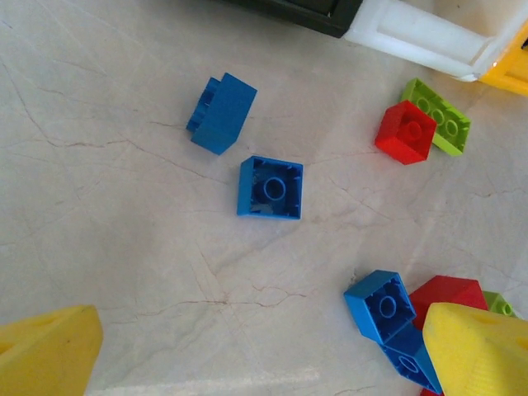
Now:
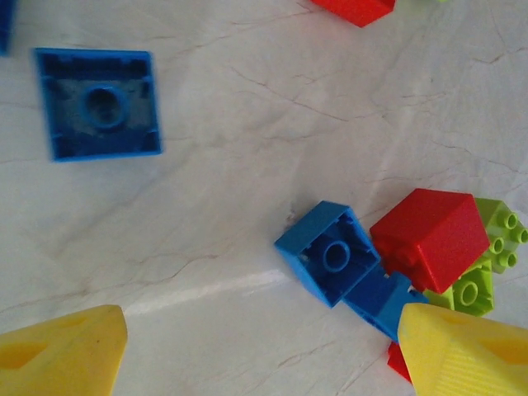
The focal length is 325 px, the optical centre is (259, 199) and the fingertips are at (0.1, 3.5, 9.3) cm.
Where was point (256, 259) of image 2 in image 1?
[329, 304]
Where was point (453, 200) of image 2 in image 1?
[464, 283]
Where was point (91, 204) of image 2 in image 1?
[241, 245]
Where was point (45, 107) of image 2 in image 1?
[250, 185]
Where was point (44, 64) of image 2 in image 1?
[253, 163]
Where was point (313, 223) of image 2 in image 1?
[372, 282]
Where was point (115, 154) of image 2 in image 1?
[275, 215]
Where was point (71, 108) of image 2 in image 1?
[258, 187]
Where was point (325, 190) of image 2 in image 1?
[377, 264]
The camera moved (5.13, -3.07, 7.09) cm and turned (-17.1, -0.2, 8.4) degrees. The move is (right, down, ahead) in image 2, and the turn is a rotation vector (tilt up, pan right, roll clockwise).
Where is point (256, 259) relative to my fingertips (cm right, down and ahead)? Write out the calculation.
Same point in image 1: (329, 304)
Lens distortion: small
Without the rotation = (329, 304) rotated by (17.1, 0.2, -8.4) degrees = (334, 193)
Disparity in x = 334 - 256 = 78 px
Pixels from centre = 334 - 259 = 75 px
Depth = (focal length * move right - pixels from centre * move ahead) / disparity = (325 * 5.13 - 75 * 7.09) / 78 = (1667.25 - 531.75) / 78 = 1135.5 / 78 = 14.6 cm
Right of the camera = (x - centre x) * depth / focal length = (256 - 259) * 14.6 / 325 = -0.1 cm
Down from the camera = (y - centre y) * depth / focal length = (259 - 199) * 14.6 / 325 = 2.7 cm
From the fingertips = (right, down, depth) - fingertips = (-0.1, 2.7, 14.6) - (0.1, 3.5, 9.3) = (-0.2, -0.8, 5.3) cm
Between the fingers? no
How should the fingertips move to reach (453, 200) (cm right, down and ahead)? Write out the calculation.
Same point in image 1: (464, 283)
Lens distortion: small
Without the rotation = (464, 283) rotated by (17.1, 0.2, -8.4) degrees = (465, 154)
Disparity in y = 154 - 200 = -46 px
Pixels from centre = 154 - 199 = -45 px
Depth = (focal length * move down - pixels from centre * move ahead) / disparity = (325 * (-3.07) - (-45) * 7.09) / (-46) = (-997.75 - (-319.05)) / (-46) = -678.7 / (-46) = 14.8 cm
Right of the camera = (x - centre x) * depth / focal length = (453 - 259) * 14.8 / 325 = 8.8 cm
Down from the camera = (y - centre y) * depth / focal length = (200 - 199) * 14.8 / 325 = 0.0 cm
From the fingertips = (right, down, depth) - fingertips = (8.8, 0.0, 14.8) - (0.1, 3.5, 9.3) = (8.7, -3.5, 5.5) cm
Between the fingers? no
